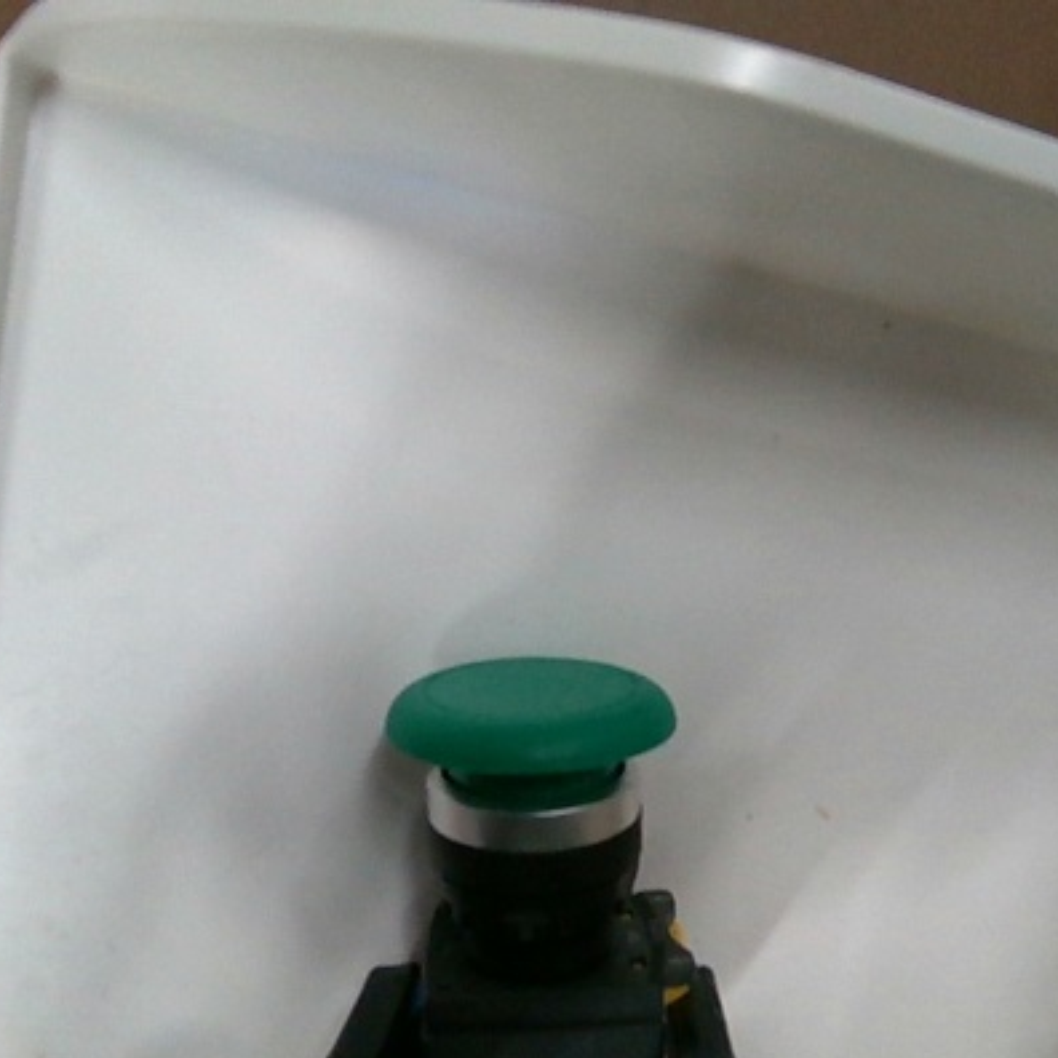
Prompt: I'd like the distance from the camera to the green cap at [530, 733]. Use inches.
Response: 5.1 in.

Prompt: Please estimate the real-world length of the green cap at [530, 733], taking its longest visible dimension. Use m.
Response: 0.038 m.

